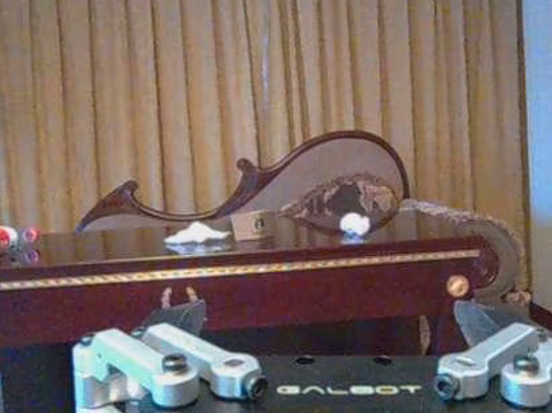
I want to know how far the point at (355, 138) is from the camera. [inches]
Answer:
102.5 in.
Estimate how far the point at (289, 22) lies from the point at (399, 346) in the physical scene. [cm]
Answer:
219.6 cm.
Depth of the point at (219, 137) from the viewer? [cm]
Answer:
311.2 cm.
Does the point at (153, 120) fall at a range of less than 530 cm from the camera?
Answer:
Yes.
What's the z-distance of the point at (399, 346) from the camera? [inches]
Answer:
57.6 in.
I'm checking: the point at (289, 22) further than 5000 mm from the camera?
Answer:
No.
